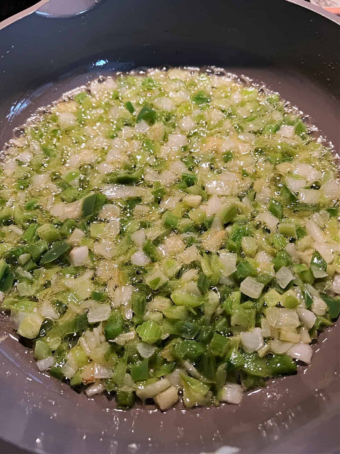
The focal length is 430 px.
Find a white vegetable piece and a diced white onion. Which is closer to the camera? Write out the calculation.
White vegetable piece: pixel (153, 388), depth: about 18.7 cm
Diced white onion: pixel (122, 191), depth: about 23.8 cm
Compare the depths: 18.7 < 23.8
Closer to the camera: white vegetable piece
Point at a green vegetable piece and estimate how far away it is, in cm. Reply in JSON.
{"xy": [194, 391], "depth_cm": 18.7}
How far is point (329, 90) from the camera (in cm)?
27.9
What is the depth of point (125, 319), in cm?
20.0
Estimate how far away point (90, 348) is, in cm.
19.4
